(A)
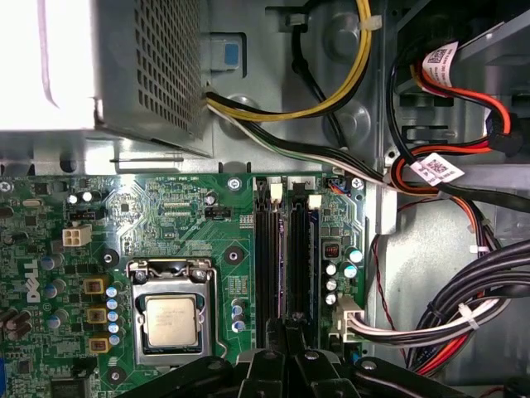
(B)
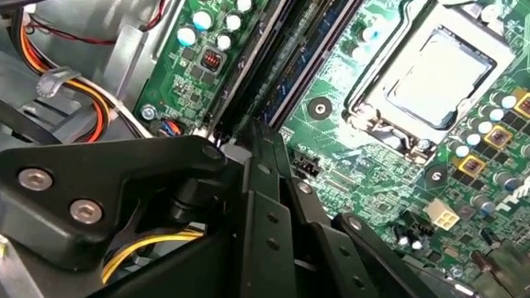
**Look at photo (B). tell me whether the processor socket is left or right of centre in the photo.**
right

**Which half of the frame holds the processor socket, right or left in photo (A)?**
left

